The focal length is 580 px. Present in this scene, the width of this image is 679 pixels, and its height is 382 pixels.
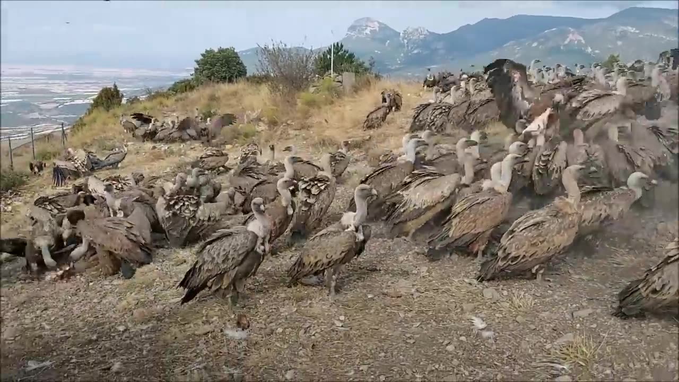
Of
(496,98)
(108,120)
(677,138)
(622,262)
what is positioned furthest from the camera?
(108,120)

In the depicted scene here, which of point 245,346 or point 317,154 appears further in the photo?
point 317,154

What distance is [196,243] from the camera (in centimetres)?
520

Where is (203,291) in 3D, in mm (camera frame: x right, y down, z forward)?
(-958, 711, 4098)

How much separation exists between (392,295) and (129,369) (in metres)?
1.76

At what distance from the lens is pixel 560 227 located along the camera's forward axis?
13.3 feet

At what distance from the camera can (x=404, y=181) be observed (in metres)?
5.39

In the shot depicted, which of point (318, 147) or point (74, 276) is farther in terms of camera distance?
point (318, 147)

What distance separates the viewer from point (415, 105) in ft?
37.7

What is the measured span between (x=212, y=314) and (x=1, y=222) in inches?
53.1

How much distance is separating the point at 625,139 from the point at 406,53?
2.46 meters

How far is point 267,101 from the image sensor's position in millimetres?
10148

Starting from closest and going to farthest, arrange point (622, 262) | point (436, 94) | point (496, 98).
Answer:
point (622, 262), point (496, 98), point (436, 94)

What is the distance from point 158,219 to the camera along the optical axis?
5305 mm

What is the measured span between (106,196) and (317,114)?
453 centimetres

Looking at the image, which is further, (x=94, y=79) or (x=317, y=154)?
(x=317, y=154)

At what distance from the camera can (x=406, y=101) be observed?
39.5 ft

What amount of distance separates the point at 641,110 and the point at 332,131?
5020mm

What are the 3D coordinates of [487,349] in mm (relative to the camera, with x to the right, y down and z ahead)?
(828, 891, 3250)

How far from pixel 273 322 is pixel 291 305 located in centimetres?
26

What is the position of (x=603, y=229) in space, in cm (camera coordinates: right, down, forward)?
(201, 30, 441)

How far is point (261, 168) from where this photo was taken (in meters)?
6.71

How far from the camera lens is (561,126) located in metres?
6.26
